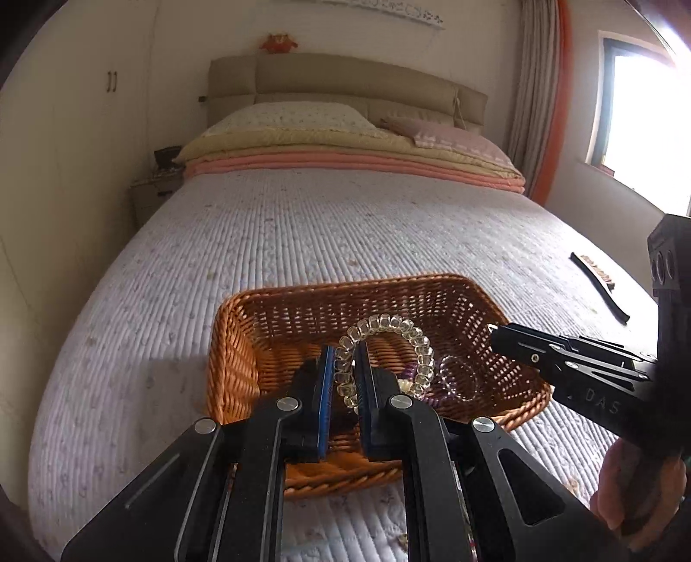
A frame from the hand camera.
Question: Is the surface at <197, 336> or is the surface at <517, 185> the farther one from the camera?
Answer: That would be the surface at <517, 185>.

Question: Depth to the surface at <380, 91>, please.
Answer: Roughly 129.0cm from the viewpoint.

Question: depth from camera for the surface at <355, 139>
Answer: Its depth is about 95.3cm.

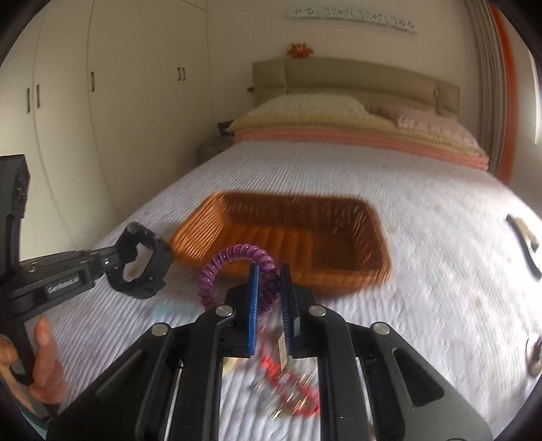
Question: Is the surface at <399, 79> or is the surface at <243, 87> the farther one from the camera?
Answer: That would be the surface at <243, 87>.

Question: Depth to the surface at <429, 106>, please.
Answer: Roughly 116.4cm from the viewpoint.

Question: depth from camera for the surface at <218, 332>
Answer: Its depth is about 7.0cm.

